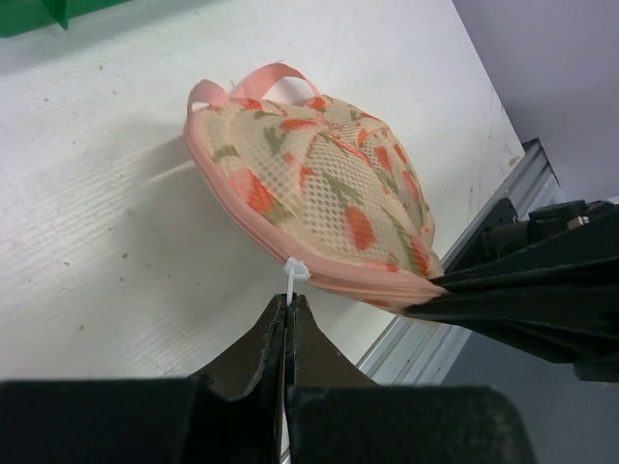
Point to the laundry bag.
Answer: (x=329, y=193)
